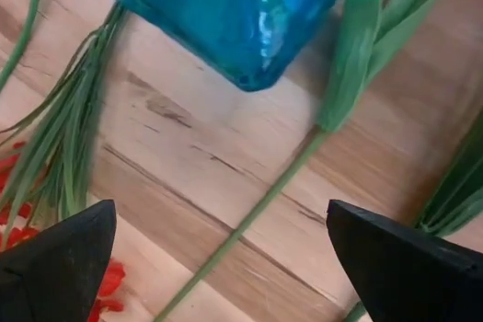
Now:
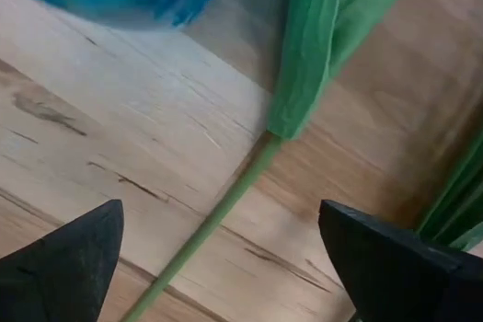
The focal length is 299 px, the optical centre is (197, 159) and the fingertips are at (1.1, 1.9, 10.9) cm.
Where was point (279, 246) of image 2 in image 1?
[324, 210]
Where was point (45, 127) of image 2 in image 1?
[165, 122]
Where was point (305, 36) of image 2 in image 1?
[348, 64]
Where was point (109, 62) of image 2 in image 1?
[210, 80]
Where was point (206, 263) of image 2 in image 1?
[270, 220]
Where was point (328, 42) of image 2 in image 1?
[365, 66]
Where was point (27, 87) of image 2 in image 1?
[156, 97]
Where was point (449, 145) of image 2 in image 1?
[462, 136]
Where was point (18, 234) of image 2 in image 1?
[142, 193]
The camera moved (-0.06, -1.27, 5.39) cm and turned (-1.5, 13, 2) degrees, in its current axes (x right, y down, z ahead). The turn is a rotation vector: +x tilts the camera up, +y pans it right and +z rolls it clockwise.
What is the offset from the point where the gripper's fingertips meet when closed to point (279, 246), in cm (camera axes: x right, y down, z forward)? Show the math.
Match in image 1: (324, 210)
Lens distortion: small
Corrected for the turn = (324, 210) rotated by (1.5, -13, -2) degrees = (251, 196)
Disparity in y = 196 − 246 = -50 px
Pixels from centre = 196 − 159 = 37 px
Depth = (focal length × move down − pixels from centre × move ahead) / disparity = (299 × (-1.27) − 37 × 5.39) / (-50) = (-379.73 − 199.43) / (-50) = -579.16 / (-50) = 11.6 cm
Right of the camera = (x − centre x) × depth / focal length = (279 − 197) × 11.6 / 299 = 3.2 cm
Down from the camera = (y − centre y) × depth / focal length = (246 − 159) × 11.6 / 299 = 3.4 cm
Offset = (right, down, depth) − fingertips = (3.2, 3.4, 11.6) − (1.1, 1.9, 10.9) = (2.1, 1.5, 0.7) cm
Would closing now pinch that exact spot? maybe
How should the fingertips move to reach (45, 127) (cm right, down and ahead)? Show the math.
Match in image 1: (165, 122)
Lens distortion: small
Corrected for the turn = (165, 122) rotated by (1.5, -13, -2) degrees = (92, 114)
Disparity in x = 92 − 45 = 47 px
Pixels from centre = 92 − 197 = -105 px
Depth = (focal length × move right − pixels from centre × move ahead) / disparity = (299 × (-0.06) − (-105) × 5.39) / 47 = (-17.94 − (-565.95)) / 47 = 548.01 / 47 = 11.7 cm
Right of the camera = (x − centre x) × depth / focal length = (45 − 197) × 11.7 / 299 = -5.9 cm
Down from the camera = (y − centre y) × depth / focal length = (127 − 159) × 11.7 / 299 = -1.3 cm
Offset = (right, down, depth) − fingertips = (-5.9, -1.3, 11.7) − (1.1, 1.9, 10.9) = (-7.0, -3.2, 0.8) cm
Would closing now pinch that exact spot? no
